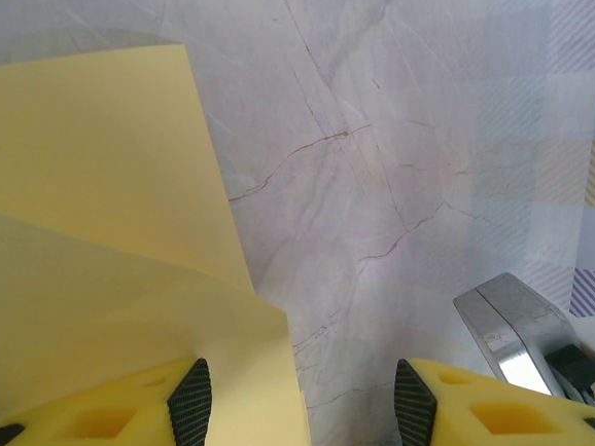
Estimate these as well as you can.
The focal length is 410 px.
The range from the camera to the point at (153,441) is 6.1 cm.
The point at (30,235) and the point at (235,355) differ in depth, and the closer of them is the point at (30,235).
In terms of distance to the camera, between the point at (343,267) and the point at (236,340) the larger belongs to the point at (343,267).
As the crow flies, the point at (236,53) to the point at (235,355) is 7.5 cm.
Along the camera's viewing axis, the point at (190,335) is 9.4 cm out.
Along the camera's viewing axis, the paper seen at (98,185) is 7.5 cm out.
The camera sees the point at (236,53) at a depth of 9.3 cm.
